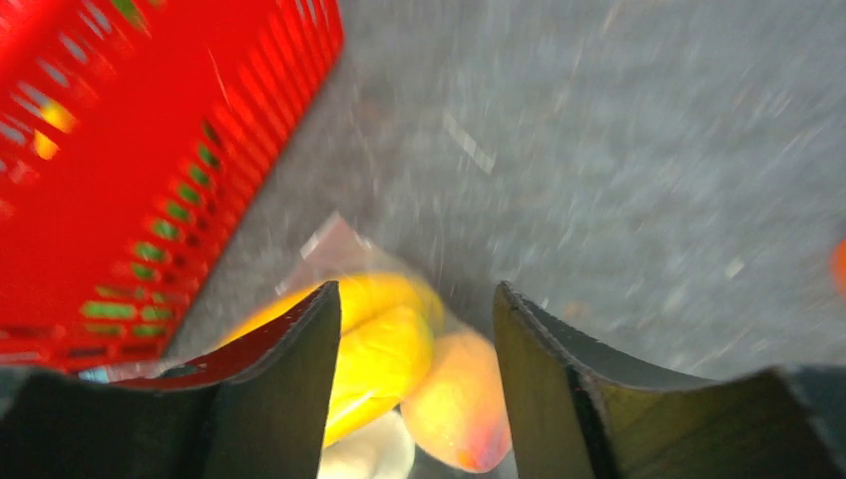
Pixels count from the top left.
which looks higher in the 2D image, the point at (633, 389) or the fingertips the fingertips
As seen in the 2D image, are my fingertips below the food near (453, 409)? no
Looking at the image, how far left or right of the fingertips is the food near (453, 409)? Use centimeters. right: 2.0 centimeters
